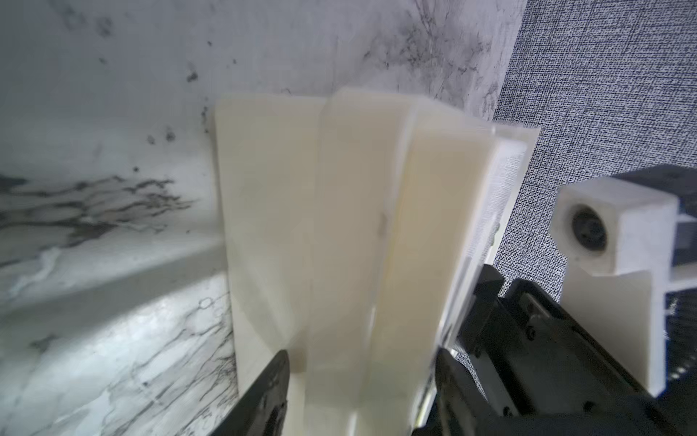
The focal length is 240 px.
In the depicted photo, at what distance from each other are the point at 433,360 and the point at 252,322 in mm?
67

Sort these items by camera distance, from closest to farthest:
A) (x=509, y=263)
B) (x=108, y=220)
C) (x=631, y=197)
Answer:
(x=108, y=220)
(x=631, y=197)
(x=509, y=263)

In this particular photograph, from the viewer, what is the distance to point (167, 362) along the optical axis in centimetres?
8.6

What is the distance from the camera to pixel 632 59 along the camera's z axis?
0.408 meters

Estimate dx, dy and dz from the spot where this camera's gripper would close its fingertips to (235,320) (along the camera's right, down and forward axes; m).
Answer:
(-0.051, -0.012, 0.006)

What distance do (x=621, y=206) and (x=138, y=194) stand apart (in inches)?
5.78

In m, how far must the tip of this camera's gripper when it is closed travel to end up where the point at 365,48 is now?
0.129

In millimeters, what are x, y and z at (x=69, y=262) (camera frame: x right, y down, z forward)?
(-69, 9, 58)

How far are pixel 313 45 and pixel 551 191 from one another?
0.604 metres

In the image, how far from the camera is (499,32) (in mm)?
273

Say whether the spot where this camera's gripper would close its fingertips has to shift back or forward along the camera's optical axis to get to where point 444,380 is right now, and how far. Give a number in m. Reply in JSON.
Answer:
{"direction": "back", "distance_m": 0.025}

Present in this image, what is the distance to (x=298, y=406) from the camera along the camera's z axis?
8.9 centimetres

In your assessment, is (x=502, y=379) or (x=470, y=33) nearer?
(x=502, y=379)

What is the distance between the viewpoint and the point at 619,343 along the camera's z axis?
10.1 centimetres

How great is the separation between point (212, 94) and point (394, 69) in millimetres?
105

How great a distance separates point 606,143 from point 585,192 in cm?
53.5

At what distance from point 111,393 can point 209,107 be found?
87 millimetres

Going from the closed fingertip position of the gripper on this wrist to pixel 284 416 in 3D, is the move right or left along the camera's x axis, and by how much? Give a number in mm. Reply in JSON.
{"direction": "left", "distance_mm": 22}

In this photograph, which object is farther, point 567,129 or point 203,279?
point 567,129

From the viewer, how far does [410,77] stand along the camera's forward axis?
6.19 inches

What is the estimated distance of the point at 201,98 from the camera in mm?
69

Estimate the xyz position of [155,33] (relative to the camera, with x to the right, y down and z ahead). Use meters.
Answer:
(-0.047, -0.042, 0.057)

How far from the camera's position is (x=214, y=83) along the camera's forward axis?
7.0 centimetres

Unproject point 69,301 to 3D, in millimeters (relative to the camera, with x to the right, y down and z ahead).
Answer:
(-71, 18, 60)

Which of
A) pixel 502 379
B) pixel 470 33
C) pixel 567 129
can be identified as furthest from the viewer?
pixel 567 129

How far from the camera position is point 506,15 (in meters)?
0.278
